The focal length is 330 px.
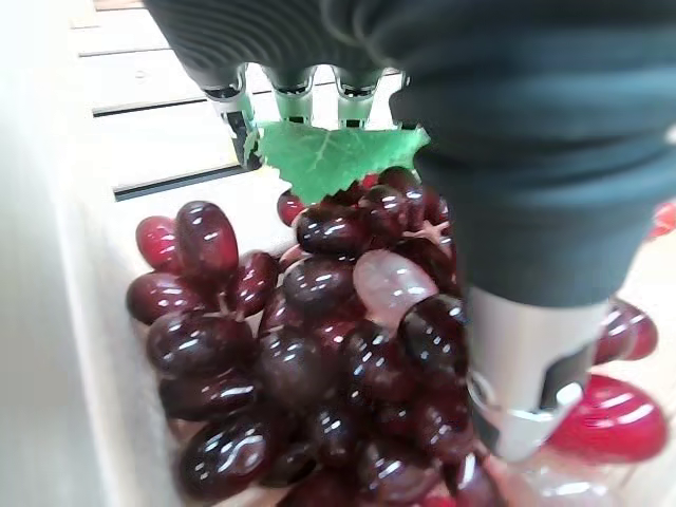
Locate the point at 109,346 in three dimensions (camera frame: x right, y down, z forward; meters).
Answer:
(-0.082, 0.026, 0.116)

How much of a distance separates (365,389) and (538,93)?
0.08 m

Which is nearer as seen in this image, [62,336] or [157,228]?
[62,336]

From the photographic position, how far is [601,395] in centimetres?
10.1

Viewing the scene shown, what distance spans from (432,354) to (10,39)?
257mm

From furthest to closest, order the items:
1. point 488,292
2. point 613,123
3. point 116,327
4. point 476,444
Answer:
point 116,327 > point 476,444 > point 488,292 > point 613,123

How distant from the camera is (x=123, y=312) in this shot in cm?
12.8

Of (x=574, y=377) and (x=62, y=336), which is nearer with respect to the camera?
(x=574, y=377)

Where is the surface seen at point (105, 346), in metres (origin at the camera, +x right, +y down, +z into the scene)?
(-0.083, 0.026, 0.115)

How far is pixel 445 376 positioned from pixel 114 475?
0.10 m

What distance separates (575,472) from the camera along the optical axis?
4.01 inches

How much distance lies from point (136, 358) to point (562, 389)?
132 millimetres

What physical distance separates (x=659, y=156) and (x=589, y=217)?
0.045 ft

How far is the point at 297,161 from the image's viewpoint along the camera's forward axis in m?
0.13

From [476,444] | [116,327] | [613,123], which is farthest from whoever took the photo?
[116,327]

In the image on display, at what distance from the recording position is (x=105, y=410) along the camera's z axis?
10.4cm

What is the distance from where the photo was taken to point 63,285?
11.8cm

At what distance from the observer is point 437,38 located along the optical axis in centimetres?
4.9

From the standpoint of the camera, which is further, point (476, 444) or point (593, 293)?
point (476, 444)

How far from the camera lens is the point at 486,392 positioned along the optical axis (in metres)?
0.08

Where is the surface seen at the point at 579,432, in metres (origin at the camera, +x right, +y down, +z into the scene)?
(0.070, 0.048, 0.099)

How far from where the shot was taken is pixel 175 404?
106 mm

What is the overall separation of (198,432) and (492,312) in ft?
0.30
